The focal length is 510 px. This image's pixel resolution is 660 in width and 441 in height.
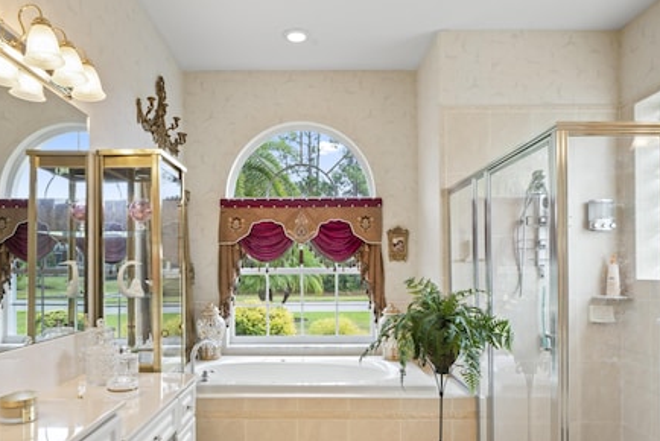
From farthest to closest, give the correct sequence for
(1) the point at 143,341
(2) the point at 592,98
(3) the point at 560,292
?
1. (2) the point at 592,98
2. (1) the point at 143,341
3. (3) the point at 560,292

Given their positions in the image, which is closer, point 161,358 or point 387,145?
point 161,358

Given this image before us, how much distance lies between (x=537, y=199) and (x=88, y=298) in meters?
2.07

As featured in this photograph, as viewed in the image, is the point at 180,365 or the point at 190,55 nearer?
the point at 180,365

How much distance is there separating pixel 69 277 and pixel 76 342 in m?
0.32

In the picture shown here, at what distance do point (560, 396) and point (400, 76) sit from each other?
117 inches

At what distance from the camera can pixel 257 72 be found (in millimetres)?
4277

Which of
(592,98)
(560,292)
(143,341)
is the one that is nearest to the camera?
(560,292)

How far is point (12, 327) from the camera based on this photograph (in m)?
1.68

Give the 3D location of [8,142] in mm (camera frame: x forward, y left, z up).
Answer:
(1697, 1085, 262)

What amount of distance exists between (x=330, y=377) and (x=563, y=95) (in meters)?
2.62

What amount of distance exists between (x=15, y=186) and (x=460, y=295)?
2.23 meters

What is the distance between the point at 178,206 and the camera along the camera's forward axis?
9.72 feet

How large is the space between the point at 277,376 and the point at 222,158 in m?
1.82

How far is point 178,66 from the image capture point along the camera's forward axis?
4075 millimetres

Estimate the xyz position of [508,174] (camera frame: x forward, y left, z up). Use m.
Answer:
(2.64, -0.90, 0.23)

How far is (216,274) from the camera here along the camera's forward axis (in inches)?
162

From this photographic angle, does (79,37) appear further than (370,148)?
No

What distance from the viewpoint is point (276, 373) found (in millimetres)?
3892

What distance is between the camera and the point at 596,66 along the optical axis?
146 inches

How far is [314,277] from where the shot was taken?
14.3ft

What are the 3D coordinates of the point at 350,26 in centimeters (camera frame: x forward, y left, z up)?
(354, -13, 129)

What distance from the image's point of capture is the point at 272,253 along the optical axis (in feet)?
13.6
